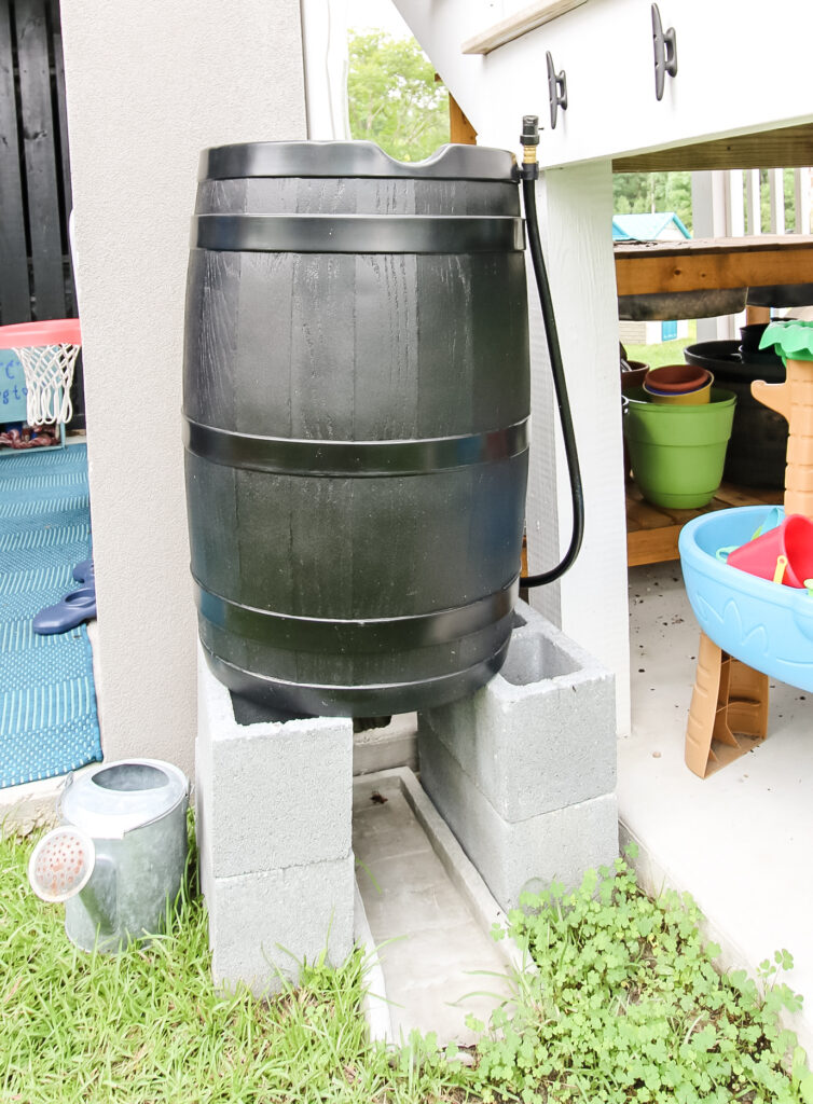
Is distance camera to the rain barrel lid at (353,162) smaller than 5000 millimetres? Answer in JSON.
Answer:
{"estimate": true}
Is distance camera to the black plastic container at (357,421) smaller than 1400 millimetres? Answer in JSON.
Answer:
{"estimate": false}
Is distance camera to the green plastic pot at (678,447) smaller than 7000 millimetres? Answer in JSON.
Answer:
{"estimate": true}
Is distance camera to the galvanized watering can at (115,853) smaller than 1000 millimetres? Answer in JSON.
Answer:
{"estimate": false}
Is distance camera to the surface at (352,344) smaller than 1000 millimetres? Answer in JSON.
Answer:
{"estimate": false}
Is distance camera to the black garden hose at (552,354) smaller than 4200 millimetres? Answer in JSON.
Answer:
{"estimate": true}
